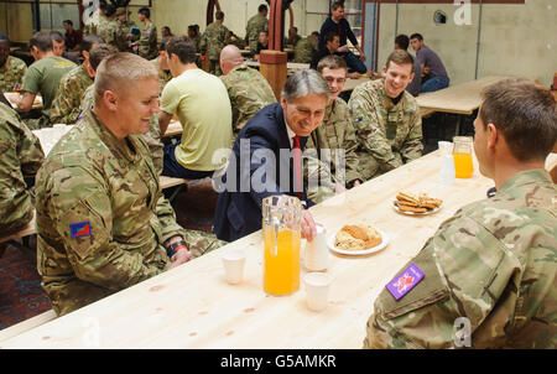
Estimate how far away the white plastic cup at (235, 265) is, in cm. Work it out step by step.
Endpoints: (234, 250), (234, 284)
True size ≈ 10.9 cm
Size in pixels = 284 - 250 = 34 px
Focal length ≈ 550 px
Distance = focal length * true size / size in pixels = 550 * 10.9 / 34 = 176.3 cm
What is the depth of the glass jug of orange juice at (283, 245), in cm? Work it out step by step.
Endpoints: (282, 194), (282, 295)
True size ≈ 30.8 cm
Size in pixels = 295 - 194 = 101 px
Distance = focal length * true size / size in pixels = 550 * 30.8 / 101 = 167.7 cm
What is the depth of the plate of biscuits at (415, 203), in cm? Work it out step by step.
Endpoints: (392, 202), (441, 206)
True size ≈ 21.7 cm
Size in pixels = sqrt((441 - 392)^2 + (206 - 202)^2) = 49 px
Distance = focal length * true size / size in pixels = 550 * 21.7 / 49 = 243.6 cm
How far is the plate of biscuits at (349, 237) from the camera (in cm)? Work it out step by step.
Endpoints: (329, 242), (387, 242)
True size ≈ 21.8 cm
Size in pixels = 387 - 329 = 58 px
Distance = focal length * true size / size in pixels = 550 * 21.8 / 58 = 206.7 cm
